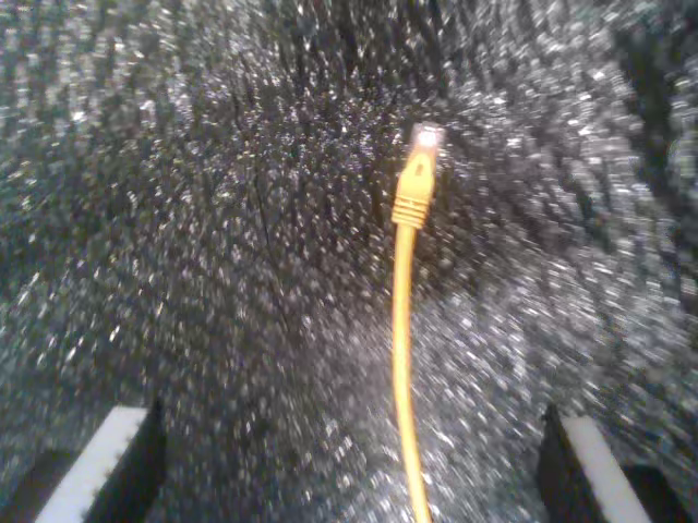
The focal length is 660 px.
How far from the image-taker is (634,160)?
0.237 m

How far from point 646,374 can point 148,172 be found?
0.683 ft

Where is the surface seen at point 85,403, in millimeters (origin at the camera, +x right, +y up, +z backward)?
(-115, -61, -284)

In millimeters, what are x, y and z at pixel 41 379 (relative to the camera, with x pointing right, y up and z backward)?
(-133, -51, -284)

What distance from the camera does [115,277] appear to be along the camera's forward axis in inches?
10.85

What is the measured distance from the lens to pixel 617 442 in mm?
263

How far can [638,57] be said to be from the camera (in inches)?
9.05

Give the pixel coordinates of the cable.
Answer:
(405,361)

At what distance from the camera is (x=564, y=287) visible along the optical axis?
0.249 m

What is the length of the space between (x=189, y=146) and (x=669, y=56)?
17.8 centimetres

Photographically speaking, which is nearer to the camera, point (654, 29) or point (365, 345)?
point (654, 29)

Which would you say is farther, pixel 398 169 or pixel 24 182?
pixel 24 182

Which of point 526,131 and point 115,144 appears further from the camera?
point 115,144

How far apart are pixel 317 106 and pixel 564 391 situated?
144mm

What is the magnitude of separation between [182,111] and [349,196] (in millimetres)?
73

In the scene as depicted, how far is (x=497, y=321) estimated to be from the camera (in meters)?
0.253

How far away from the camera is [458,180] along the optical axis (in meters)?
0.244

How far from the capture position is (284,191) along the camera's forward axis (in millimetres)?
260
